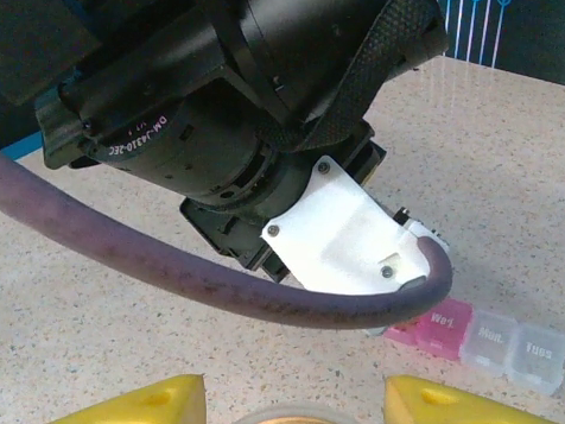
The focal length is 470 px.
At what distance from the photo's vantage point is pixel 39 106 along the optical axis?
0.157 meters

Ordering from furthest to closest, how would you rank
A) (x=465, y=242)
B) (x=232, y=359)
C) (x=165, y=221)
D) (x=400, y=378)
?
(x=165, y=221) > (x=465, y=242) > (x=232, y=359) > (x=400, y=378)

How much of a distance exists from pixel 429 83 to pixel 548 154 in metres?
0.194

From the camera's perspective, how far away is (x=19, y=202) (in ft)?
0.246

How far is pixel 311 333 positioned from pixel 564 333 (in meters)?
0.174

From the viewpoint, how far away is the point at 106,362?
35.2 cm

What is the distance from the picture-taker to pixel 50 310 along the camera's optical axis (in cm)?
40.3

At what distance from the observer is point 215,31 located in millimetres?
139

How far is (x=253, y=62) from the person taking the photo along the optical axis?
14.1 cm

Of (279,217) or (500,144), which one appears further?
(500,144)

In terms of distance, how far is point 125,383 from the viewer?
336 millimetres

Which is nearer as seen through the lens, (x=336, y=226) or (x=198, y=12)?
(x=198, y=12)

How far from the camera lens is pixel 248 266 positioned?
244 mm

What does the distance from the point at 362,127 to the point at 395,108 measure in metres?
0.353

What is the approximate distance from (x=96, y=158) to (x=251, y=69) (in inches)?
2.43

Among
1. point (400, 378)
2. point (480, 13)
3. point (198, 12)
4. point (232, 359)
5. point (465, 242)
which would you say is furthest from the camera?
point (480, 13)

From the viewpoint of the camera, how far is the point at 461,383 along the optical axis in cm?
29.4

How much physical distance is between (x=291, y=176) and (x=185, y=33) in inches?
3.46

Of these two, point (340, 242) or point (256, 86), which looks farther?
point (340, 242)

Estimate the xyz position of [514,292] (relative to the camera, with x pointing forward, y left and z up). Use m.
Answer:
(0.339, -0.172, -0.060)

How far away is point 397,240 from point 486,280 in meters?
0.181

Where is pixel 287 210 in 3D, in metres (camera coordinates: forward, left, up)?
(0.231, -0.003, 0.001)

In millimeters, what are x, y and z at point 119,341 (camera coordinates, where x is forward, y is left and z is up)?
(365, 129, -102)
